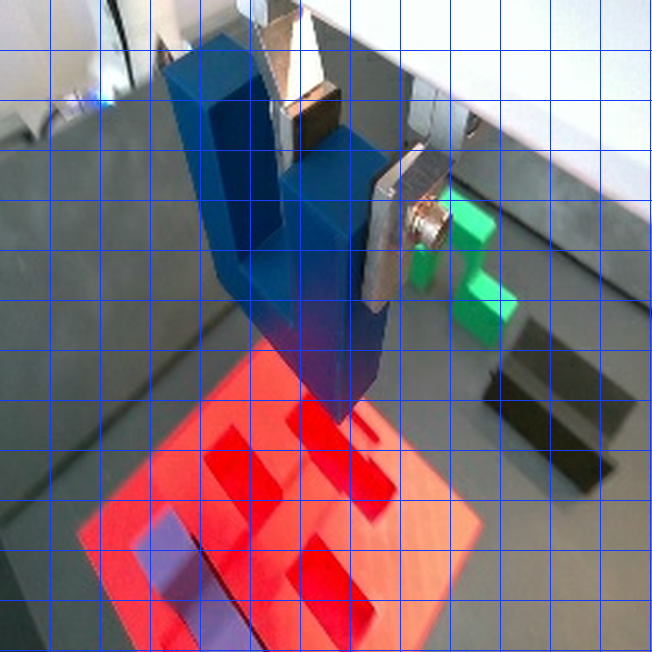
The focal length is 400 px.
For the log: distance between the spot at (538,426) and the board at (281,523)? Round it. 0.26 metres
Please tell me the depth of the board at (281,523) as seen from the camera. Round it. 0.33 metres
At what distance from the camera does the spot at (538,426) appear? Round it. 0.39 metres
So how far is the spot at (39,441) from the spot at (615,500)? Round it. 0.56 metres
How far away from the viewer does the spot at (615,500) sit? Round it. 0.39 metres
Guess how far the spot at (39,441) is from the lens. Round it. 0.38 metres
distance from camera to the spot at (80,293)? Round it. 0.40 metres
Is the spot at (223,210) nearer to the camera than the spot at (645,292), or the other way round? the spot at (223,210)
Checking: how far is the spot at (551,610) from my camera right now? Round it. 0.34 metres
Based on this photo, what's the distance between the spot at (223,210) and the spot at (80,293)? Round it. 0.28 metres
